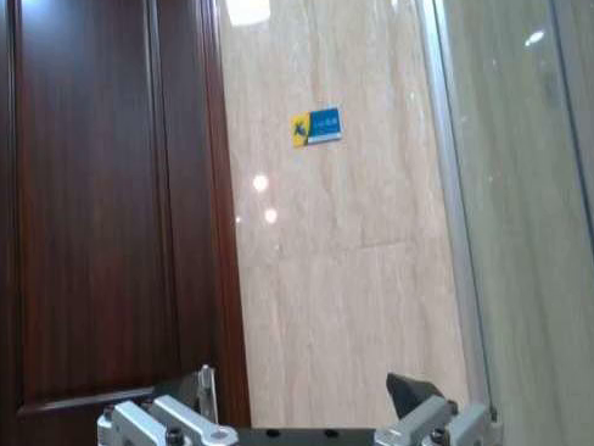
What is the direct line distance between the point at x=496, y=77 and the point at x=561, y=207?
A. 67.2cm
B. 43.9cm
C. 28.7cm
D. 102.9cm
Answer: C.
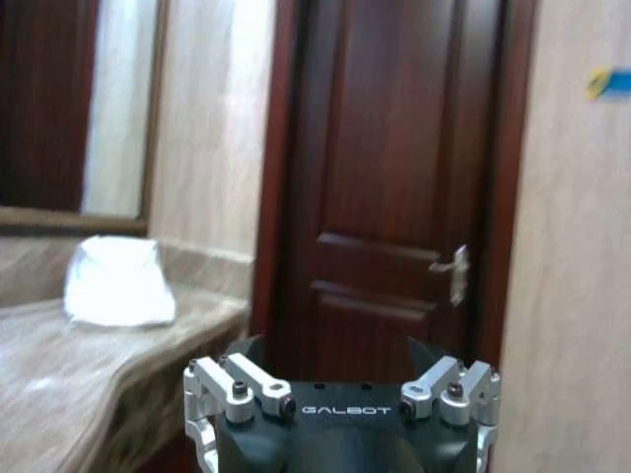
What is the direct line distance between the point at x=366, y=230 and the point at x=171, y=138?
A. 73.2cm
B. 134.9cm
Answer: A.
